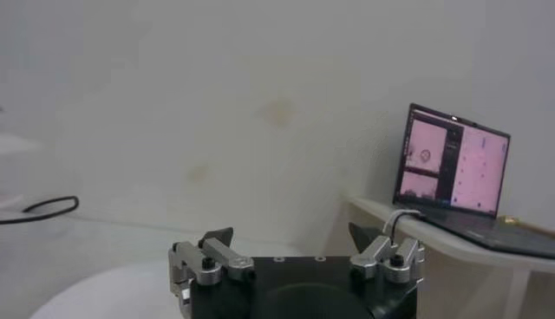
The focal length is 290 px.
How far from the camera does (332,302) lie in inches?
5.06

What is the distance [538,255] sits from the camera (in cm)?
49.6

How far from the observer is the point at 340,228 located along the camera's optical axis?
78.2 centimetres

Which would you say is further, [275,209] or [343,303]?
[275,209]

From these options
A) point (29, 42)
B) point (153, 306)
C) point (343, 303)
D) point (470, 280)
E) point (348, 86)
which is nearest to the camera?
point (343, 303)

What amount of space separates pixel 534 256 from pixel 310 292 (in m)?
0.571

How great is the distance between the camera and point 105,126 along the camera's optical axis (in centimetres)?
61.0

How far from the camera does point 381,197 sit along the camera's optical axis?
0.805m

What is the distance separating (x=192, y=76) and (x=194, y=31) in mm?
99

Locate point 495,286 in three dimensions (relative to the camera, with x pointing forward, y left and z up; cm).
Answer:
(93.2, -71.2, -40.1)

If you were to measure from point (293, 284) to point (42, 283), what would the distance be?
0.412 m

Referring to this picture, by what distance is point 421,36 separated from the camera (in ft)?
2.562

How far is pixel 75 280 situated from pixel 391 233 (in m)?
0.529

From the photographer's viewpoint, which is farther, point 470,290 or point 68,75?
point 470,290

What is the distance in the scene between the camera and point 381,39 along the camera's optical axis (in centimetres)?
75.2

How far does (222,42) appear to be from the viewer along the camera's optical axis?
0.653 metres

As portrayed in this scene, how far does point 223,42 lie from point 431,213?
0.619 meters

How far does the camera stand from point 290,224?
2.434ft

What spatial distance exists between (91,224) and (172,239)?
0.168 metres

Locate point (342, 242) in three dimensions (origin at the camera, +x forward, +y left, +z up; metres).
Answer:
(0.789, -0.175, -0.214)

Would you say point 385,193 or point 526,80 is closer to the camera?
point 385,193

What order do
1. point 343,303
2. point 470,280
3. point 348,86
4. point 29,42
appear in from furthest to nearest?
point 470,280 > point 348,86 > point 29,42 > point 343,303

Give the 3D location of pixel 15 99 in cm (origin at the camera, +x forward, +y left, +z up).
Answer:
(56.6, 52.9, 13.1)
